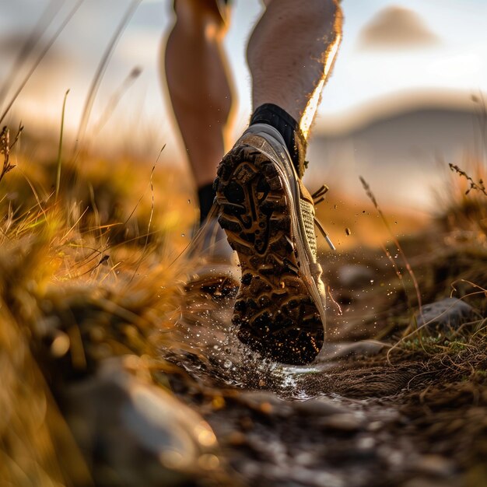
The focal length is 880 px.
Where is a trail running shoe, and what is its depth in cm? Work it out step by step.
Position in the image: (271, 247)
Endpoints: (252, 126), (292, 362)
Size in pixels = √((292 - 252)² + (362 - 126)²) = 239 px
Physical size ≈ 28.0 cm
Distance = focal length × physical size / size in pixels = 880 × 28.0 / 239 = 103.1 cm
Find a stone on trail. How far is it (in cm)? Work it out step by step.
Position in the image: (446, 315)
Endpoints: (415, 318), (478, 313)
Size in pixels = √((478 - 415)² + (318 - 313)²) = 63 px
Physical size ≈ 8.6 cm
Distance = focal length × physical size / size in pixels = 880 × 8.6 / 63 = 120.1 cm
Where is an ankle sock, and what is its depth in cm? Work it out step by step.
Position in the image: (285, 131)
Endpoints: (264, 103), (306, 165)
Size in pixels = √((306 - 264)² + (165 - 103)²) = 75 px
Physical size ≈ 9.2 cm
Distance = focal length × physical size / size in pixels = 880 × 9.2 / 75 = 107.9 cm
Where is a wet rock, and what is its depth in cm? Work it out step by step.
Position in the image: (349, 349)
Endpoints: (318, 354), (385, 345)
Size in pixels = √((385 - 318)² + (354 - 345)²) = 68 px
Physical size ≈ 9.2 cm
Distance = focal length × physical size / size in pixels = 880 × 9.2 / 68 = 119.1 cm
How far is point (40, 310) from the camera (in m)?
0.778
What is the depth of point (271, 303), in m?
1.040
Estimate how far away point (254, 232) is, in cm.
103.1
